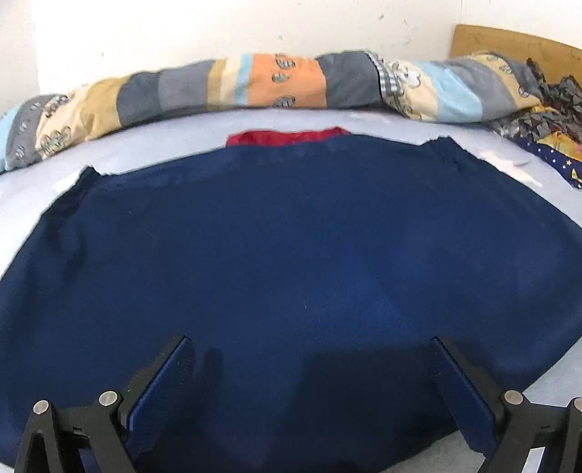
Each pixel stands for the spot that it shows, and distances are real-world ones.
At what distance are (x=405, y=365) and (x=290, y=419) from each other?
5.9 centimetres

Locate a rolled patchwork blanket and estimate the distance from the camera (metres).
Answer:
(241,89), 0.543 metres

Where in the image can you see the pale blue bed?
(13, 189)

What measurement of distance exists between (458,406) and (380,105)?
66.2cm

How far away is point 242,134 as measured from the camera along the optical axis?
0.33m

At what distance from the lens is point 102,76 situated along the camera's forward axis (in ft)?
2.68

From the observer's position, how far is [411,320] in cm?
13.3

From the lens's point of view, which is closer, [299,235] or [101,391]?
[101,391]

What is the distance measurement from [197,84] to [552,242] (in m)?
0.66

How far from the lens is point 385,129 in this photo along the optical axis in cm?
48.5

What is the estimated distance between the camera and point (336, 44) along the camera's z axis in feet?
3.12

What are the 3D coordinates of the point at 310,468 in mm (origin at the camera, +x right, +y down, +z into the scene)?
(6, 89, 81)

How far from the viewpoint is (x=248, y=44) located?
903 mm

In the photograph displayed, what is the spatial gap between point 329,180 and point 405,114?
1.562ft

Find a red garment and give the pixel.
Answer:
(286, 137)

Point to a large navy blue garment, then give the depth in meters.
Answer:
[295, 280], 0.159 meters

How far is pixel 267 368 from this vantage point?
0.12 metres

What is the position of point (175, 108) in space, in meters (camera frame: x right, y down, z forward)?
(-0.261, -0.289, 0.544)

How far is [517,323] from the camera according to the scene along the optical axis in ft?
0.41

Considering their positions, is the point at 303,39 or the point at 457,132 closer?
the point at 457,132

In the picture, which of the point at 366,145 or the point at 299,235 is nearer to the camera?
the point at 299,235
